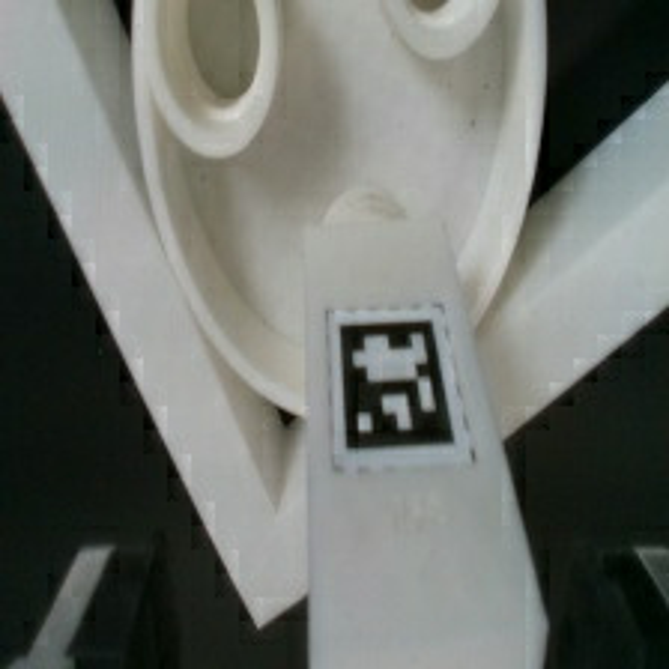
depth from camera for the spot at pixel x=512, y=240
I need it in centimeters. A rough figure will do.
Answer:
13 cm
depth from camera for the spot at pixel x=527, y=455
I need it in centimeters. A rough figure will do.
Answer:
18 cm
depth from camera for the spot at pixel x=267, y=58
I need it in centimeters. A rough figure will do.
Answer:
12 cm
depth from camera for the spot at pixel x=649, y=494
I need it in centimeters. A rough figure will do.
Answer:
19 cm
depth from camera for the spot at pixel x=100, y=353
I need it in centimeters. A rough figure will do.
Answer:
17 cm
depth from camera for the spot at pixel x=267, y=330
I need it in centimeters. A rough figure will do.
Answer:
15 cm
